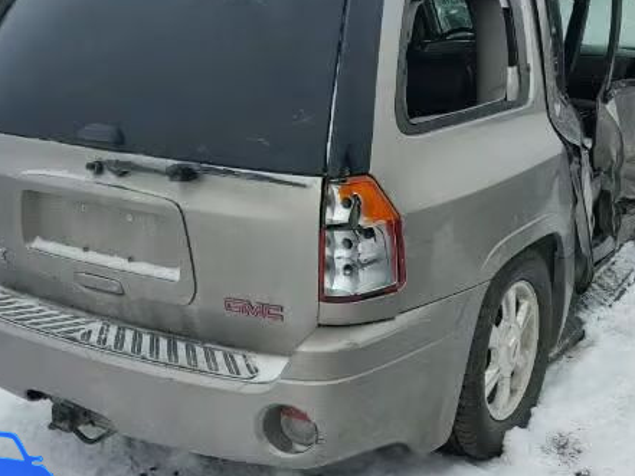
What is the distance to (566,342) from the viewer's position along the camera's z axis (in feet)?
13.7

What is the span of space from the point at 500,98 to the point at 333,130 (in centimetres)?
104

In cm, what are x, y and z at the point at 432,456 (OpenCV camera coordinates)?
(45, 85, 342)

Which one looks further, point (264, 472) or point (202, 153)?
point (264, 472)

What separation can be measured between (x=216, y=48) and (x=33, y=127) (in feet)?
2.43

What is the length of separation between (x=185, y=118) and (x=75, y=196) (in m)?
0.46

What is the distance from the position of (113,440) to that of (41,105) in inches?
54.4

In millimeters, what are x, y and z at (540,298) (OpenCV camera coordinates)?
(891, 241, 3488)

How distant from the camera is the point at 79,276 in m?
2.90

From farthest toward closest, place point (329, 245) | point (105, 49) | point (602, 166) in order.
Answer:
1. point (602, 166)
2. point (105, 49)
3. point (329, 245)

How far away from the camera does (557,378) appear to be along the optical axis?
157 inches

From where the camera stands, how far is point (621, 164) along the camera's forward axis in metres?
4.54

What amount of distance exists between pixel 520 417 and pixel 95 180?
193cm

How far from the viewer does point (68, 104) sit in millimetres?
2945

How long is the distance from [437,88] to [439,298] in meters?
0.88

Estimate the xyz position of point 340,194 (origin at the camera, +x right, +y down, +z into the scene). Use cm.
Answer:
(7, -12, 247)

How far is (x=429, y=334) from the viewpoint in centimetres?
272

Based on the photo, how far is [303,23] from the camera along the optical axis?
8.63 feet

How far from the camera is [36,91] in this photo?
305cm

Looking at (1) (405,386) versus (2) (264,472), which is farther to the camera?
(2) (264,472)

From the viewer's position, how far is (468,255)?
112 inches

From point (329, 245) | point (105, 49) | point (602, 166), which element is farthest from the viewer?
point (602, 166)

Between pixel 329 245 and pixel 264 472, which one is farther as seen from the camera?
pixel 264 472
